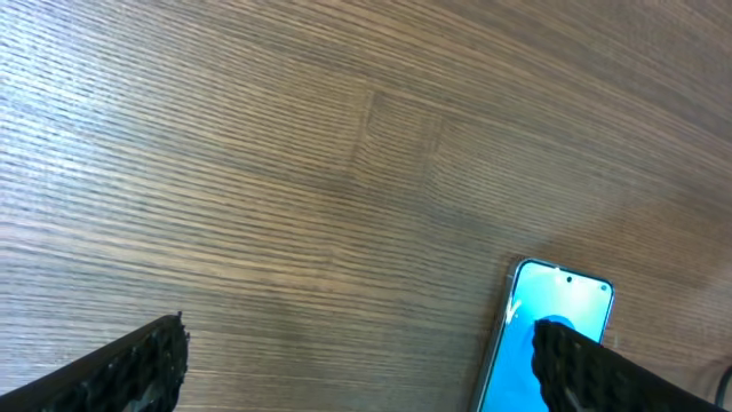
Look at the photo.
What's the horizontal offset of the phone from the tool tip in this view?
102 millimeters right

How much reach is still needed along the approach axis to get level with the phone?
88 millimeters

